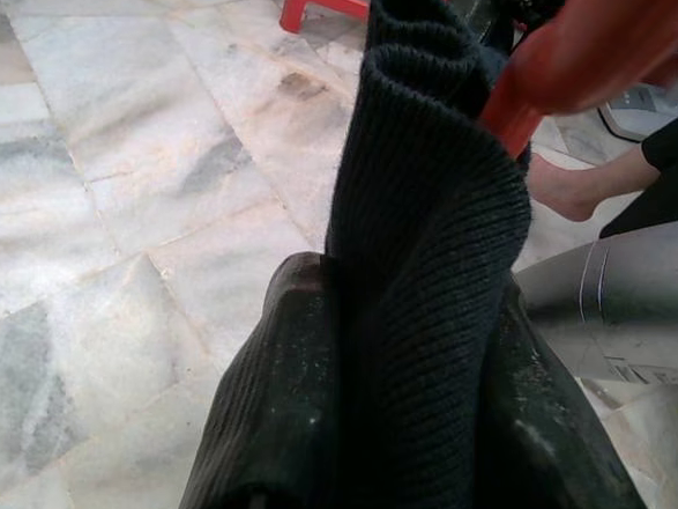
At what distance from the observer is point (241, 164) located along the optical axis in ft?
3.196

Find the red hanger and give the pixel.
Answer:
(598, 38)

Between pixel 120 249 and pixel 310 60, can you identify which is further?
pixel 310 60

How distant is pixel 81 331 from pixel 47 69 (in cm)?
60.4

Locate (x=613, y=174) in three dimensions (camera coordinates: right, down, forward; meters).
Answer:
(0.498, -0.146, 0.823)

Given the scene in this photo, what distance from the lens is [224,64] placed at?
110.6 centimetres

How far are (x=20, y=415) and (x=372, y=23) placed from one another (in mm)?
807

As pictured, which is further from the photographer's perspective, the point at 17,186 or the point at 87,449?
the point at 17,186

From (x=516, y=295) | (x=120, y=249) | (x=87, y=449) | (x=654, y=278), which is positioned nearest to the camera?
(x=516, y=295)

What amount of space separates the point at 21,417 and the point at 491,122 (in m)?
0.817

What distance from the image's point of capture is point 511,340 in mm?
59

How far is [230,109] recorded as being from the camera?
104.1 cm

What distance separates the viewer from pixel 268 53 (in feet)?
3.808

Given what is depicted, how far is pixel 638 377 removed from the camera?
0.321 meters

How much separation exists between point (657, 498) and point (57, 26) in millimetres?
1570

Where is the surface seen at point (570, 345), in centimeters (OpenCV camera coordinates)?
(17.1, 6.7, 33.9)

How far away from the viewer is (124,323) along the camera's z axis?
76.5cm

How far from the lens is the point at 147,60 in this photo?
1.056 m
